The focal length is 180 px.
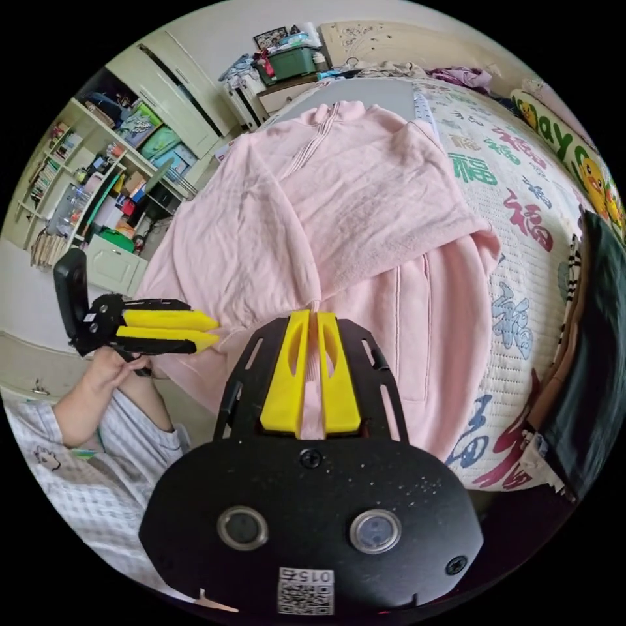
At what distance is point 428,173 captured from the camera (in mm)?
179

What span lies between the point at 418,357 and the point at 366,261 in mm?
103

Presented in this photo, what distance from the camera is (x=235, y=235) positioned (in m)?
0.237

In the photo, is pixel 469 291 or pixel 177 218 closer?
pixel 469 291

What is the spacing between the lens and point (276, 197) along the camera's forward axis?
23.4cm

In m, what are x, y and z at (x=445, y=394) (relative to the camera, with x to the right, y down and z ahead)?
(0.130, 0.076, 0.145)

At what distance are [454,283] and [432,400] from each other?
0.117 meters

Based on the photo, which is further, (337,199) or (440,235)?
(337,199)

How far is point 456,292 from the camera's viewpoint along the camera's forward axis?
15.0 cm

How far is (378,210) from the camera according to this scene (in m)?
0.180

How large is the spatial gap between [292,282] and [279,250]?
0.162 ft

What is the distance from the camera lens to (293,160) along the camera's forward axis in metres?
0.263

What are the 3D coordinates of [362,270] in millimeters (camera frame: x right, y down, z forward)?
(46, -45, 169)

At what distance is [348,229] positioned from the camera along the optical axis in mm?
184

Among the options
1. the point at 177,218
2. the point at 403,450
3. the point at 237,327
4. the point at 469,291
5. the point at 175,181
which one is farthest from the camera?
the point at 175,181

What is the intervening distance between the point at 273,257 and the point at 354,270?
9.4 centimetres

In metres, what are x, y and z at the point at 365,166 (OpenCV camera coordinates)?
(0.076, -0.221, 0.212)

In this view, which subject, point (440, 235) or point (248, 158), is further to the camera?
point (248, 158)

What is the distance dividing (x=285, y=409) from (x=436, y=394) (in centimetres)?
16.1

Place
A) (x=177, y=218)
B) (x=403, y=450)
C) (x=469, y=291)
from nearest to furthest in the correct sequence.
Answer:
1. (x=403, y=450)
2. (x=469, y=291)
3. (x=177, y=218)

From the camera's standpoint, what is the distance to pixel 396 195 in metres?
0.180

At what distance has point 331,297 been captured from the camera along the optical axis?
0.174 m

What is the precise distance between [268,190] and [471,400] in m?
0.387
